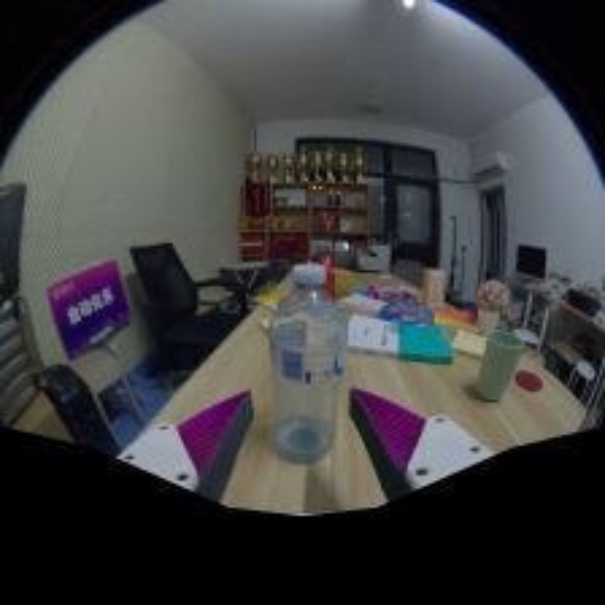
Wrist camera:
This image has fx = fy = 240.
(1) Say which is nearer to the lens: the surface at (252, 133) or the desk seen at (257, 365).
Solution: desk seen at (257, 365)
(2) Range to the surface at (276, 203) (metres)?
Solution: 3.252
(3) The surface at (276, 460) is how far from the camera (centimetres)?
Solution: 22.7
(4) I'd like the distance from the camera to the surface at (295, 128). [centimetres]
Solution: 301.9
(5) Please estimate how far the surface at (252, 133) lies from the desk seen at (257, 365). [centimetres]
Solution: 387.8
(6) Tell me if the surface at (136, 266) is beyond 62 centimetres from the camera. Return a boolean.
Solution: True
